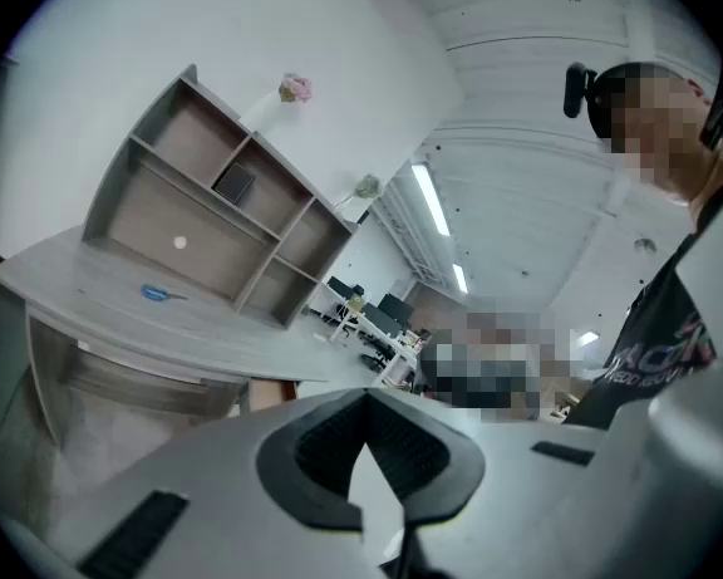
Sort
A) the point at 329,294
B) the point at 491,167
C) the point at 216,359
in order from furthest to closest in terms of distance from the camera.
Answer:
the point at 329,294 > the point at 491,167 > the point at 216,359

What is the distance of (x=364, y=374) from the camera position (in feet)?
9.40

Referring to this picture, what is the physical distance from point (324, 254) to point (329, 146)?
48.4 cm

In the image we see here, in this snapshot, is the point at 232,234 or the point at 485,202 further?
the point at 485,202

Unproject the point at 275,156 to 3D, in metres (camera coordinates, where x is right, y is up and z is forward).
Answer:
(-0.266, 0.413, 0.488)

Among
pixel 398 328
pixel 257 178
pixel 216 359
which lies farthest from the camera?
pixel 398 328

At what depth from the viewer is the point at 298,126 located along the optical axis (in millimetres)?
590

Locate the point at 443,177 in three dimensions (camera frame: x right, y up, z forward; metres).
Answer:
(1.031, 1.425, 2.080)

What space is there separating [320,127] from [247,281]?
697 mm

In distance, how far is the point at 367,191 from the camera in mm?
769

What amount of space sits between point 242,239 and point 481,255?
345.9 cm

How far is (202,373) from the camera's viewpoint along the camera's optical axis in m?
0.36

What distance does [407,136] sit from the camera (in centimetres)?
90.7

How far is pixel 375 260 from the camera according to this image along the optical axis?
15.498 feet

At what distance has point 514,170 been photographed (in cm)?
134.5

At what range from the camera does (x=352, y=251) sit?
429.7 cm

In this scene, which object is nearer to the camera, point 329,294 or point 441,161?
point 441,161

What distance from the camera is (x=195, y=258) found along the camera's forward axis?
0.56m

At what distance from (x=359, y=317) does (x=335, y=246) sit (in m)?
2.22

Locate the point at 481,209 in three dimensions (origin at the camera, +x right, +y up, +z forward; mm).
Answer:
(1555, 1062, 2110)

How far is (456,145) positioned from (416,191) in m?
1.13

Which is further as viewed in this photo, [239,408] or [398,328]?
[398,328]

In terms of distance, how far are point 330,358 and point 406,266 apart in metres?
3.54
